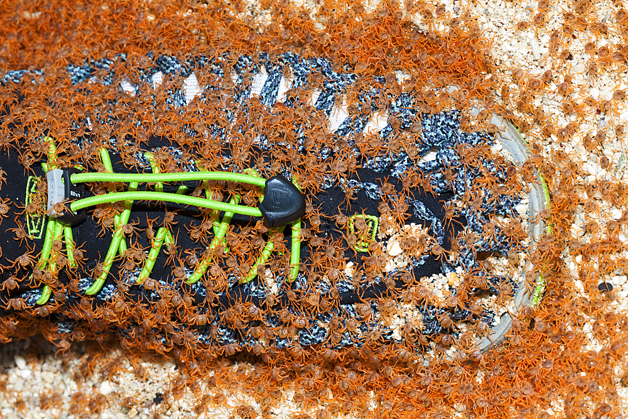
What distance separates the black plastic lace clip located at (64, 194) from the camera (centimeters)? 29.9 cm.
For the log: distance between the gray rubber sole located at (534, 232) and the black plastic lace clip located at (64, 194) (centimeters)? 19.5 cm.
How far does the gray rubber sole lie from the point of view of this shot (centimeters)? 32.6 cm.
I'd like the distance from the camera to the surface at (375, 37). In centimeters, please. 35.3 cm.
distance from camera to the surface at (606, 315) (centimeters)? 33.0 cm.
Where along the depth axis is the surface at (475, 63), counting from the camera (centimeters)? 34.9 cm.
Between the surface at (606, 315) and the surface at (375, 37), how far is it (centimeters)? 16.2 cm.
